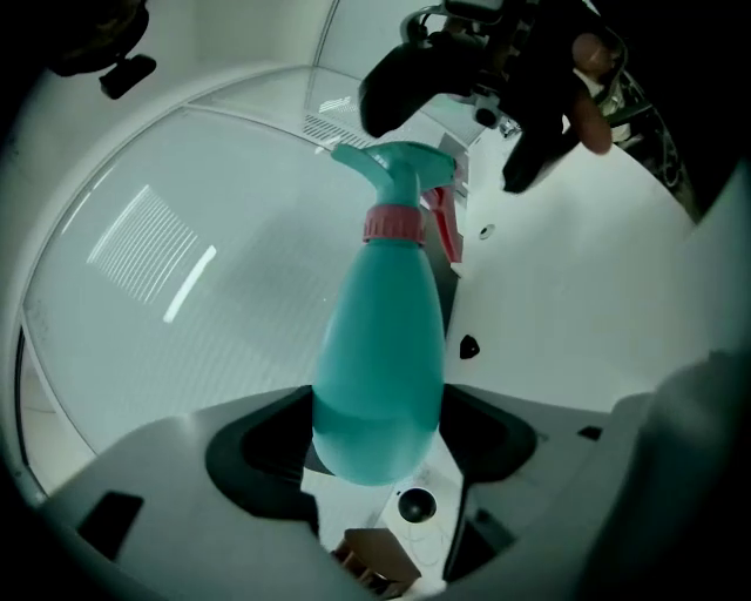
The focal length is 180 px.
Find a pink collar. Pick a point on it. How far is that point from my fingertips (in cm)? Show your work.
Where the fingertips would meet: at (387, 381), depth ≈ 11.0 cm
Pink collar: at (394, 223), depth ≈ 7.2 cm
Ahead = object depth - fingertip depth = 7.2 - 11.0 = -3.8 cm
Right of the fingertips ≈ 0.0 cm
Down from the fingertips ≈ -8.6 cm
Distance = √(ahead² + right² + down²) = √((-3.8)² + 0.0² + (-8.6)²) = 9.4 cm
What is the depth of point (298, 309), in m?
0.398
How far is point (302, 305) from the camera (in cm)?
40.2
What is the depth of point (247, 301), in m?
0.353
